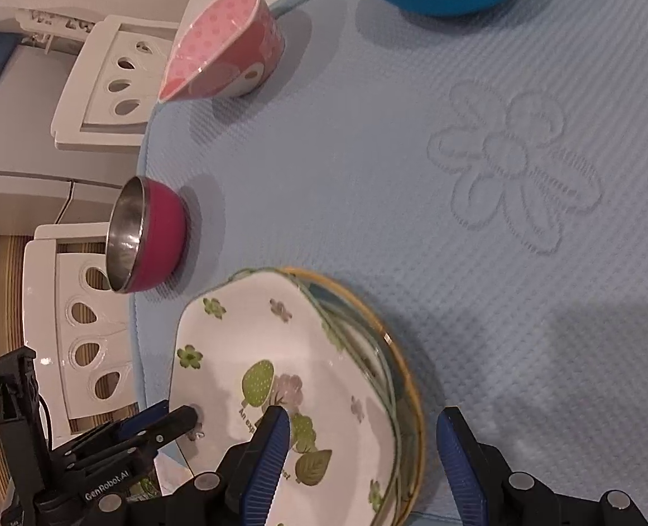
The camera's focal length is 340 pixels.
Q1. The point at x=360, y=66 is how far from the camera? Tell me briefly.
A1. I'd estimate 21.4 cm.

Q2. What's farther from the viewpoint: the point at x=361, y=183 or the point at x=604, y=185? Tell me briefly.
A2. Looks like the point at x=361, y=183.

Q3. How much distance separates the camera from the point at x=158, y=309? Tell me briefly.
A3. 34.4 cm from the camera.

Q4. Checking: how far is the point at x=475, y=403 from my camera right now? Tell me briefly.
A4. I'd say 15.0 cm.

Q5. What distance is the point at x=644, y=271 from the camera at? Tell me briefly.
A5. Maybe 10.5 cm.

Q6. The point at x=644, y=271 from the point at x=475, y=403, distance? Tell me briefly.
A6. It comes to 11.0 cm.

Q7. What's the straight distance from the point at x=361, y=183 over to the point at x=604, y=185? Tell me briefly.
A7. It's about 13.7 cm.

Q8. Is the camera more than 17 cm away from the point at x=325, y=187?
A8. Yep.

